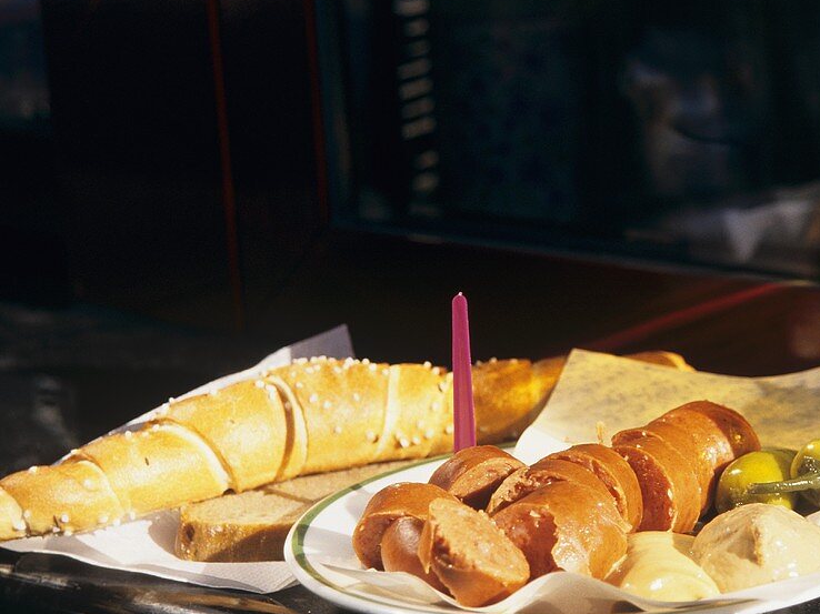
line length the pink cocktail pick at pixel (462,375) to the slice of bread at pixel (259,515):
84 mm
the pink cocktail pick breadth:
5 mm
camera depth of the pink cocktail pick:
775 mm
